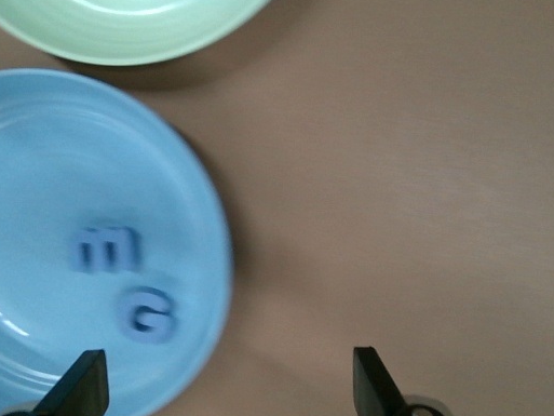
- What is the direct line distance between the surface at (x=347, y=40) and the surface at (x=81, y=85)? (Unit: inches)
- 5 inches
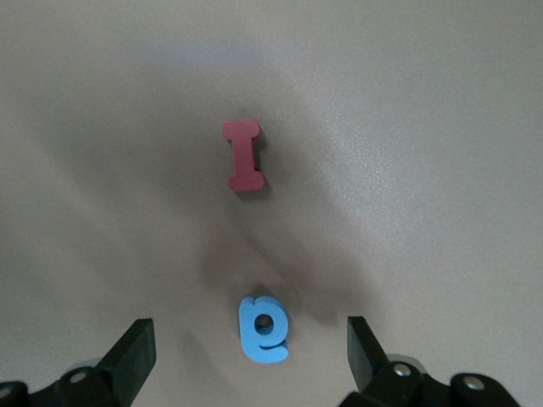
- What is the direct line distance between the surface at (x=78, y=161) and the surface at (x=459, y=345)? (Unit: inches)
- 8 inches
